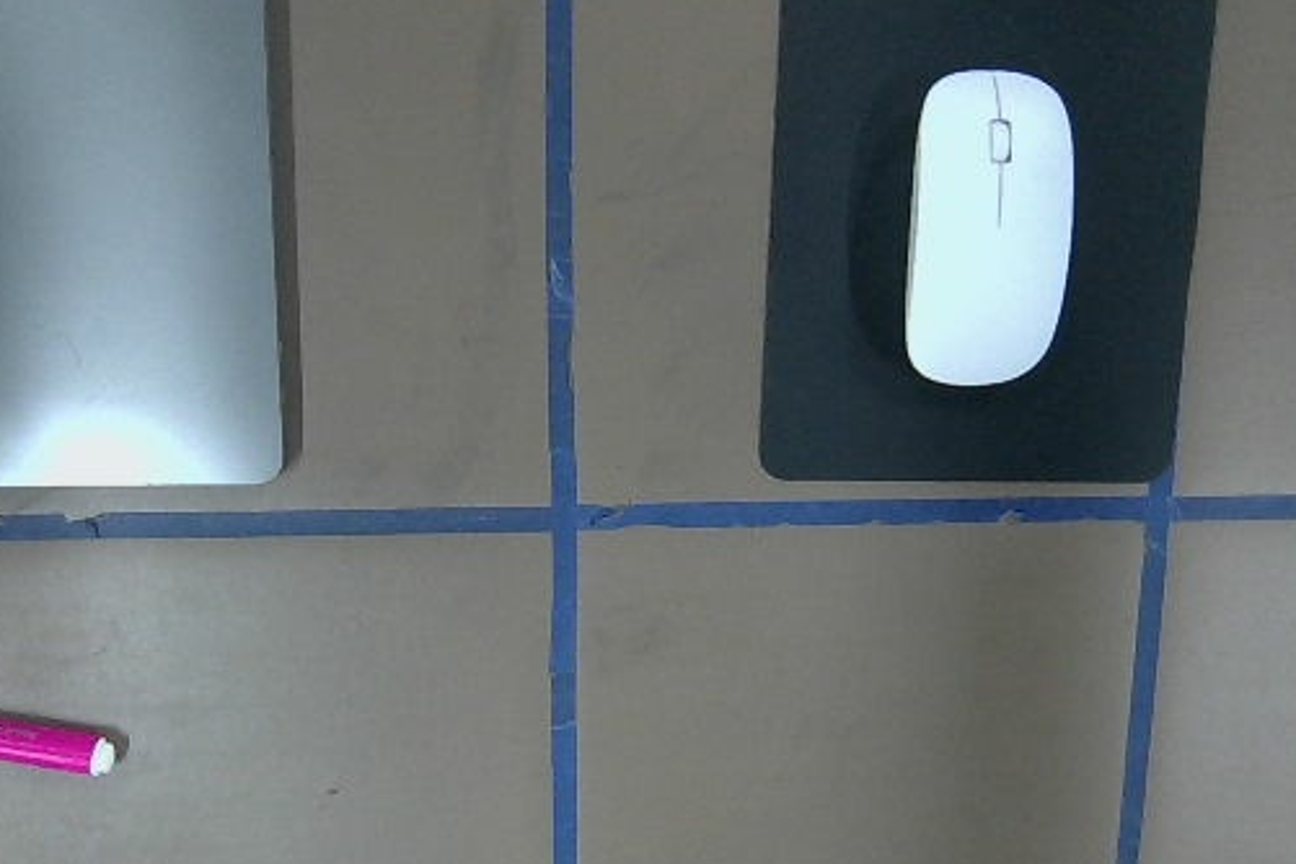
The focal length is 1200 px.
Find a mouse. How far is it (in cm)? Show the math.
Pixel: (992, 205)
Endpoints: (981, 385), (999, 70)
Size in the image = √((999 − 981)² + (385 − 70)²) = 316 px
Actual size ≈ 11.1 cm
Distance from the camera = focal length × actual size ÷ size in the image = 1200 × 11.1 ÷ 316 = 42.2 cm
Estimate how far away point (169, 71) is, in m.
0.42
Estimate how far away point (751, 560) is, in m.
0.47
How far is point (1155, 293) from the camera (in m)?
0.46
